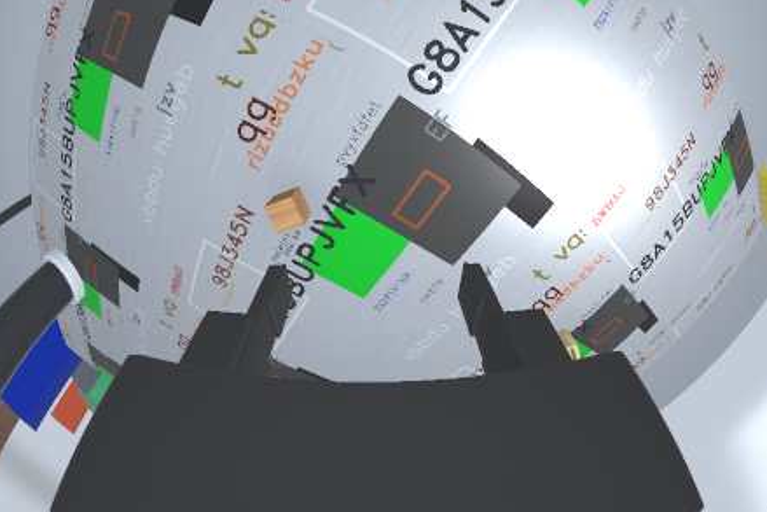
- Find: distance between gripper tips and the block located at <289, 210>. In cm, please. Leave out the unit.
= 11.1
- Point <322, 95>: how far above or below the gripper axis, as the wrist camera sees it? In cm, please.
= up by 6.3
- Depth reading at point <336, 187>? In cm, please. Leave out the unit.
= 21.4
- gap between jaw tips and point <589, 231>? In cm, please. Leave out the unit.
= 21.9
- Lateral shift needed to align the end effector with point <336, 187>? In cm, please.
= left by 2.7
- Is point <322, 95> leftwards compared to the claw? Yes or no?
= Yes
